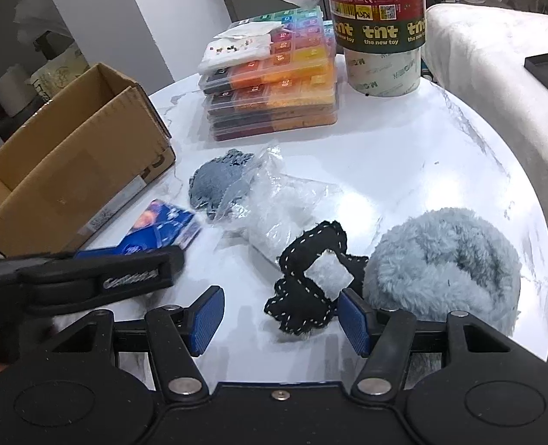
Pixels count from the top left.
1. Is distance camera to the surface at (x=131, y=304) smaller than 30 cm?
Yes.
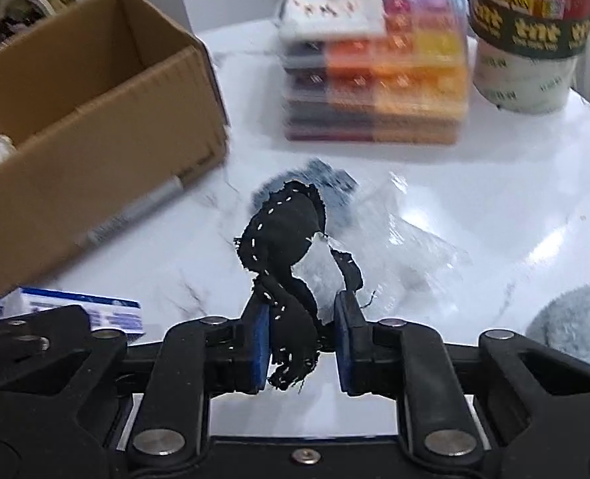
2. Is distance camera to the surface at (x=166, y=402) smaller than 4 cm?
No.
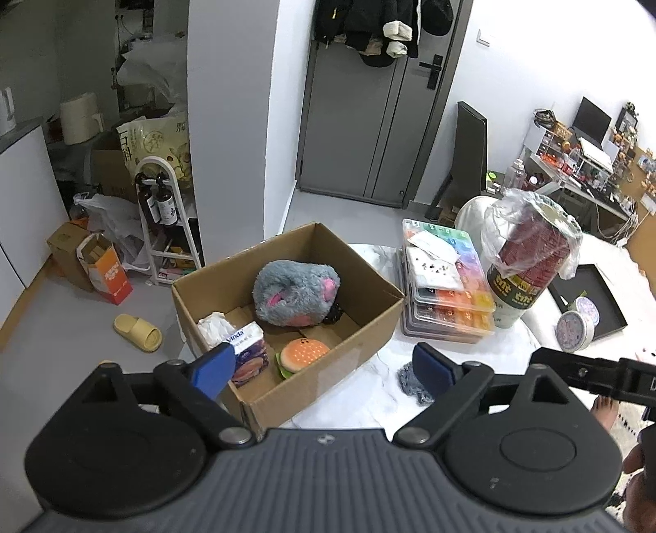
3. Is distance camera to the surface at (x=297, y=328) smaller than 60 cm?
Yes.
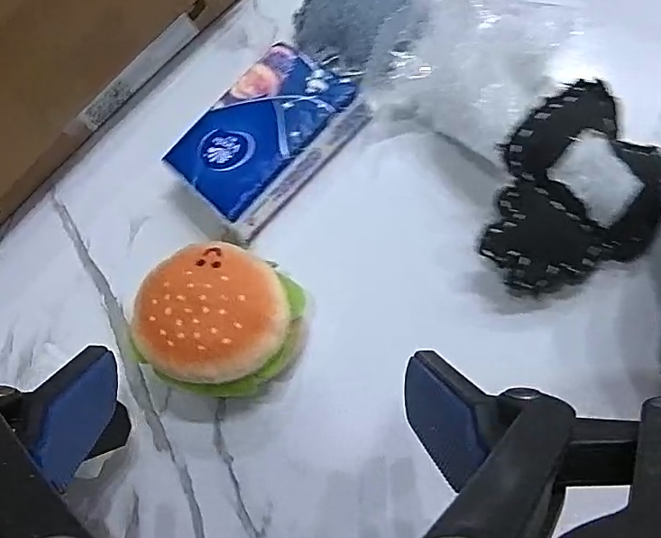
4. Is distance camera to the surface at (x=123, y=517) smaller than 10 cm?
No.
